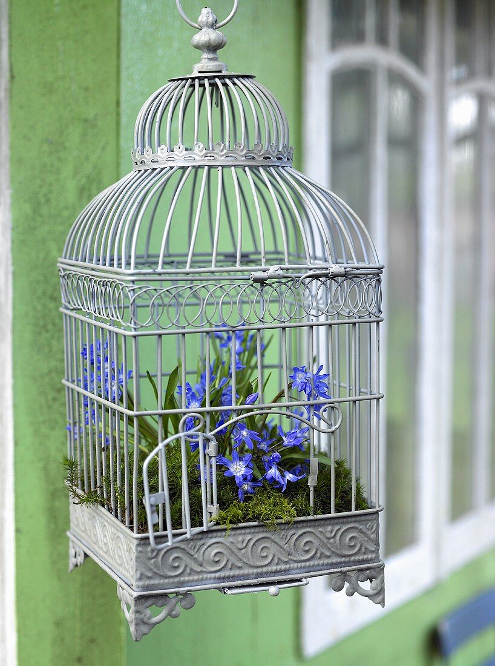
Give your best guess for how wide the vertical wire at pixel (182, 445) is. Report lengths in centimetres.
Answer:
0.3 cm.
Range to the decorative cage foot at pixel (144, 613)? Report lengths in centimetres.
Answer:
92.2 cm.
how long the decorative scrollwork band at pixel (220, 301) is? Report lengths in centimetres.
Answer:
26.3 cm.
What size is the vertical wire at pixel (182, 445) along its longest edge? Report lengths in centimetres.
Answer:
15.6 cm.
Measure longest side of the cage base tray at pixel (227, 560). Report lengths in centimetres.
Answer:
24.5 cm.
